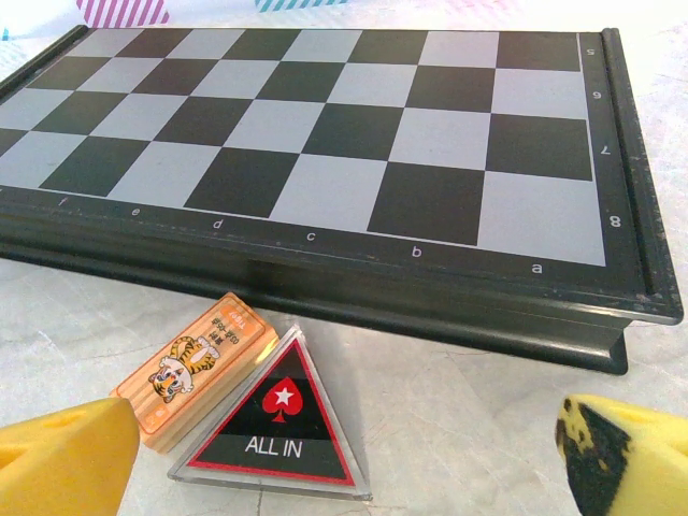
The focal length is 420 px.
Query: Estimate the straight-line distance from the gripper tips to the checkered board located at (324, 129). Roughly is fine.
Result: approx 14 cm
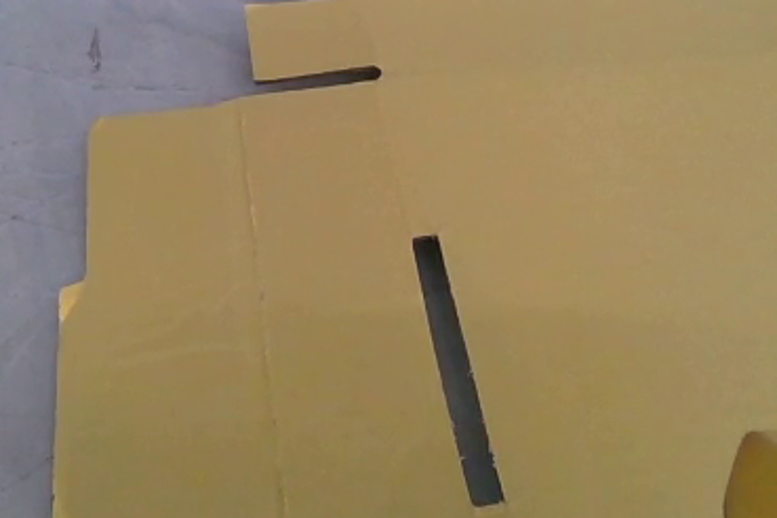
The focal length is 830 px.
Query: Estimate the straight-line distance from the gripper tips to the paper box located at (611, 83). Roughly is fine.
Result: approx 14 cm
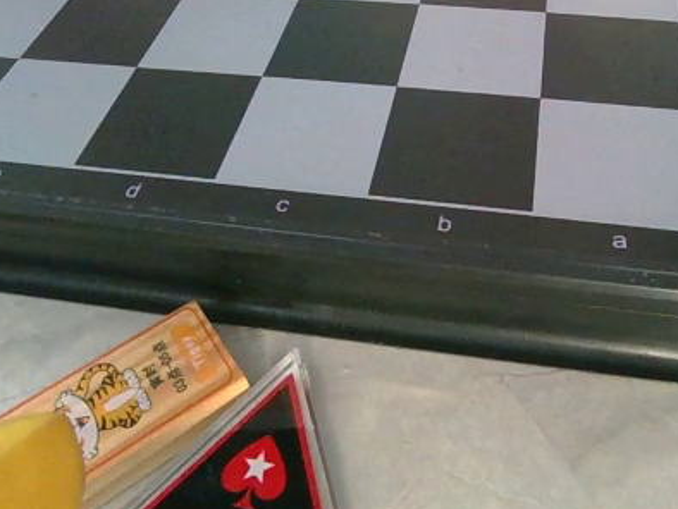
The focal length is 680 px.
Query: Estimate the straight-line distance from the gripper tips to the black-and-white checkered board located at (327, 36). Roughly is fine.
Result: approx 14 cm
